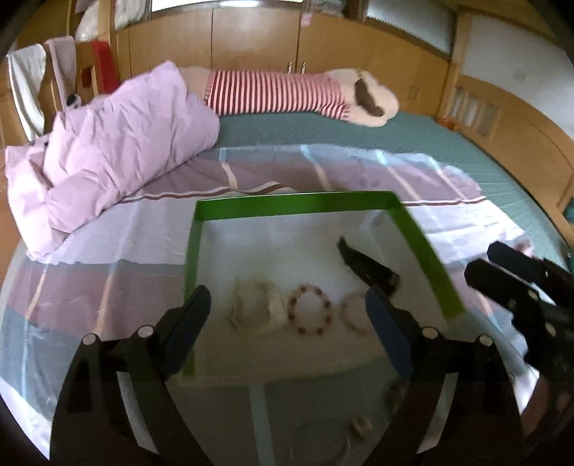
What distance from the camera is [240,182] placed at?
39.9cm

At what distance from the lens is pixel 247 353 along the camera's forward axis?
0.652 ft

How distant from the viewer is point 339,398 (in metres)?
0.169

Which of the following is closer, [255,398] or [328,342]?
[255,398]

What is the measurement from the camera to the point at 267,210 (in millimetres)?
278

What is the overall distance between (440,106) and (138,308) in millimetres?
1775

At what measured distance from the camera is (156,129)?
1.159ft

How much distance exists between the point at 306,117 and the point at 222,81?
332 millimetres

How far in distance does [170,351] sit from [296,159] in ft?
1.509

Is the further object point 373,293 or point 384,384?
point 384,384

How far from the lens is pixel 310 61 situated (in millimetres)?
805

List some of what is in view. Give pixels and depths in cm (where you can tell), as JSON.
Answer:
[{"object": "pale pink bracelet", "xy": [353, 315]}, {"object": "red-beaded bracelet", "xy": [310, 314]}, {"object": "green-rimmed tray", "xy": [423, 244], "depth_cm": 23.7}]

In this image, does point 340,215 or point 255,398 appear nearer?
point 255,398

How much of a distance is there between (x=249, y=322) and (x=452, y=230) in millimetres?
414

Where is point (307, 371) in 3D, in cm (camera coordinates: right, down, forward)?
(2.1, 14.7, 18.9)

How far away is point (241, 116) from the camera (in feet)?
2.246

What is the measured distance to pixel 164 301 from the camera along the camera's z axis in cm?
22.8

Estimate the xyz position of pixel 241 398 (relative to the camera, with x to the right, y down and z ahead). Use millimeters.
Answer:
(-45, 168, 165)
